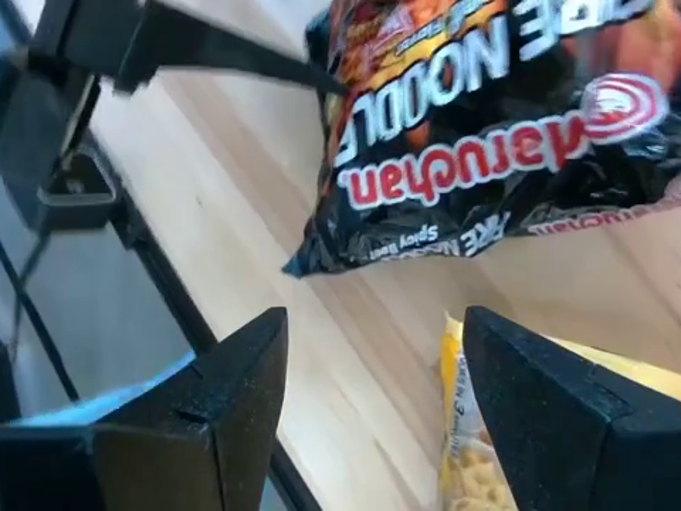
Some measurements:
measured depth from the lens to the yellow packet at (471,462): 16 centimeters
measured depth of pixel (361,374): 21 centimeters
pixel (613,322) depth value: 16 centimeters
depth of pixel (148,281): 29 centimeters
